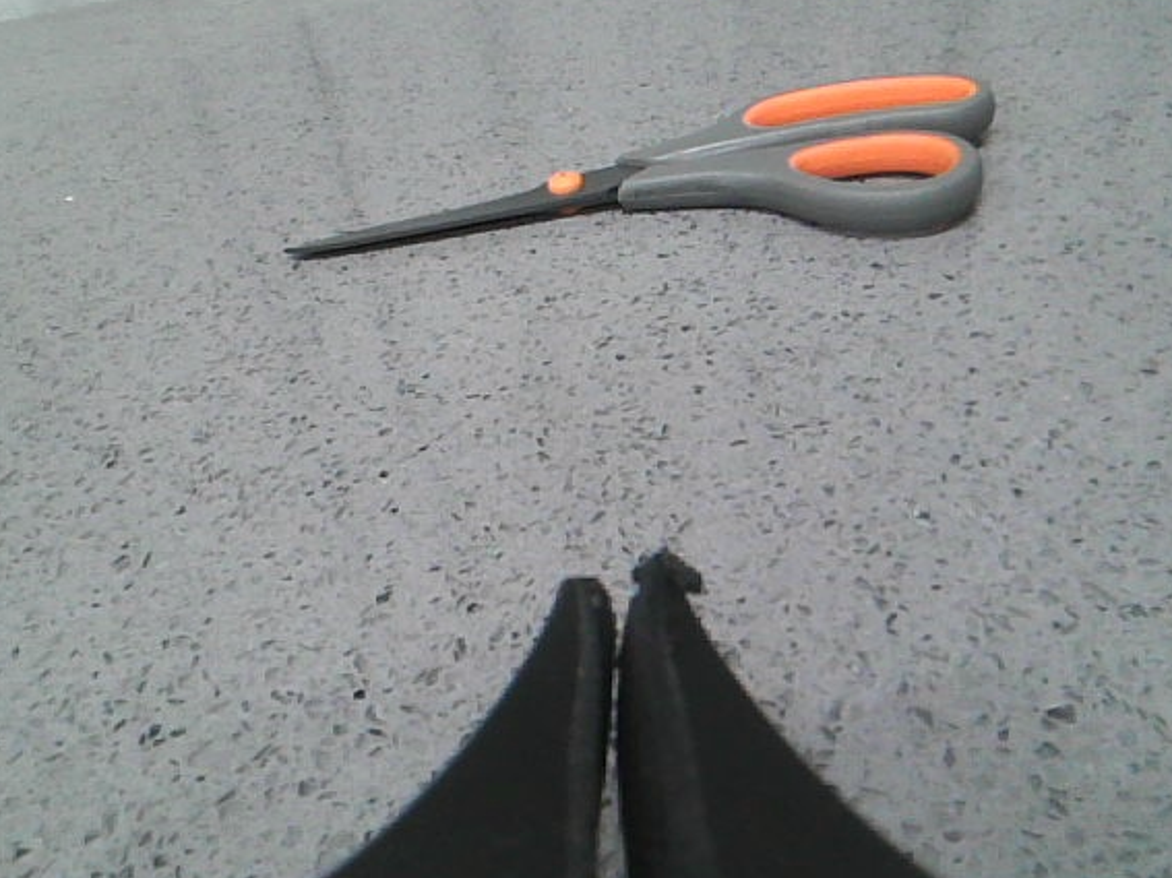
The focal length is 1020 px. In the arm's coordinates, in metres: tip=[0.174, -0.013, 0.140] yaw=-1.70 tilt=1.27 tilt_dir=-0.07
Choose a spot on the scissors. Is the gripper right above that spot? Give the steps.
Scissors: pixel (784, 153)
Going straight down, the gripper lands at: (657, 826)
Error right in the image ≈ 0.041 m
Error up in the image ≈ 0.183 m
Image right, in the arm's axes = (cos(yaw), sin(yaw)) = (cos(-1.70), sin(-1.70)) = (-0.129, -0.992)
Image up, in the arm's axes = (-sin(yaw), cos(yaw)) = (0.992, -0.129)
Move = error right × image right + error up × image up = 0.041 × (-0.129, -0.992) + 0.183 × (0.992, -0.129) = (0.176, -0.064) m
New position = tip + move = (0.174, -0.013) + (0.176, -0.064) = (0.350, -0.077) m
Length of the move = √(0.176² + (-0.064)²) = 0.187 m
Lined up (within 0.02 m)? 0.187 ≥ 0.02, so no
